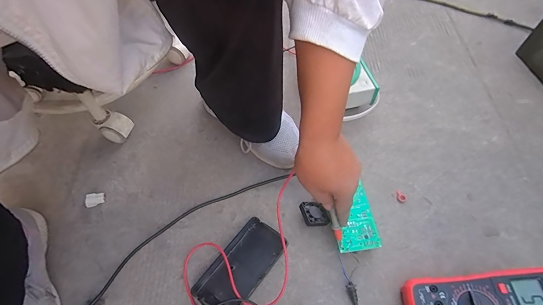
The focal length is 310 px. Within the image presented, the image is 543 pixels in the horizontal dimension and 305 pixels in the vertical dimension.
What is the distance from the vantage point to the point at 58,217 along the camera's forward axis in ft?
1.640

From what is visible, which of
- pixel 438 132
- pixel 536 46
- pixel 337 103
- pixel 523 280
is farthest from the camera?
pixel 536 46

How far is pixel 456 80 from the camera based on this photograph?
675 mm

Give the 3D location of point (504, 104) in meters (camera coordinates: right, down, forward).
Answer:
(0.459, -0.094, 0.642)

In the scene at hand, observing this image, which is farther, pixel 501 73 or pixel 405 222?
pixel 501 73

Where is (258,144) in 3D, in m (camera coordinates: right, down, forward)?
(-0.024, -0.013, 0.534)

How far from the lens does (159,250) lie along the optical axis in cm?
46.9

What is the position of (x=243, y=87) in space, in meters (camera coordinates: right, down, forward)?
(-0.038, -0.084, 0.406)

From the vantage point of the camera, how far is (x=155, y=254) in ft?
1.527

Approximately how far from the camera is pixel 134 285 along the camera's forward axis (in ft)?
1.440

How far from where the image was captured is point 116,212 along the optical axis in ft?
1.659

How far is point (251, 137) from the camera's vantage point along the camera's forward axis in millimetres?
511

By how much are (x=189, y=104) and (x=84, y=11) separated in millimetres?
473

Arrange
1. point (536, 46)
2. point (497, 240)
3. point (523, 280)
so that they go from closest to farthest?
point (523, 280) → point (497, 240) → point (536, 46)

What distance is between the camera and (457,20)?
78.8cm

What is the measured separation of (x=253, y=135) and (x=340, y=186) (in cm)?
19.3

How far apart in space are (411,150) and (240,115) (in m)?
0.327

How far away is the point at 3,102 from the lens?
0.935 feet

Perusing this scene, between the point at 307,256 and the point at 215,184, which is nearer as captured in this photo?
the point at 307,256

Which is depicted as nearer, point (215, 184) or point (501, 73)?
point (215, 184)

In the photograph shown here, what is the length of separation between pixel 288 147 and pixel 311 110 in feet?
0.700

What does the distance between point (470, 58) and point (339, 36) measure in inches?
23.14

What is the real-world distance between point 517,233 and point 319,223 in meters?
0.311
